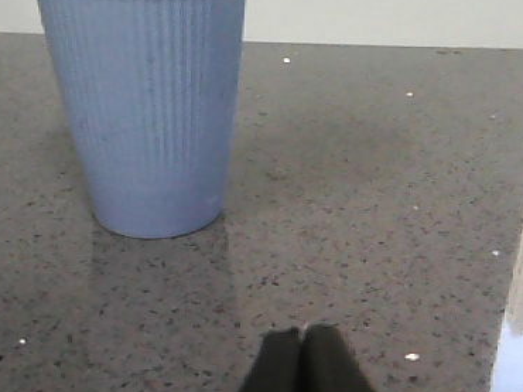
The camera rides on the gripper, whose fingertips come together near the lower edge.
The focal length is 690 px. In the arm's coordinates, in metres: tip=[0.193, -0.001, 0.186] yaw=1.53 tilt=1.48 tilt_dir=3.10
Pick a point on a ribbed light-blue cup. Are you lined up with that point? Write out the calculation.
Ribbed light-blue cup: at (144, 85)
Where the gripper would land if lowered straight down: below the image
Gap right in the image: about -0.056 m
Gap up in the image: about 0.149 m
Image right, in the arm's axes = (cos(yaw), sin(yaw)) = (cos(1.53), sin(1.53)) = (0.041, 0.999)
Image up, in the arm's axes = (-sin(yaw), cos(yaw)) = (-0.999, 0.041)
Move = gap right * image right + gap up * image up = -0.056 * (0.041, 0.999) + 0.149 * (-0.999, 0.041) = (-0.151, -0.050) m
Goal = tip + move = (0.193, -0.001) + (-0.151, -0.050) = (0.042, -0.051) m
Length of the move = sqrt((-0.151)^2 + (-0.050)^2) = 0.159 m
Lined up (within 0.02 m)? 0.159 >= 0.02, so no
